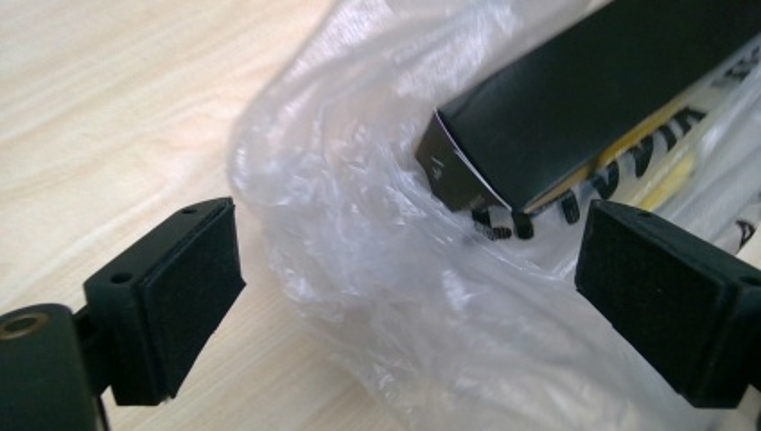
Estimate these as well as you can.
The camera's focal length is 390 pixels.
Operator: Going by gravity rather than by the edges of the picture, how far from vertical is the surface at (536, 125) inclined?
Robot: 86°.
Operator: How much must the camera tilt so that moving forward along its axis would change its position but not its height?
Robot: 75°.
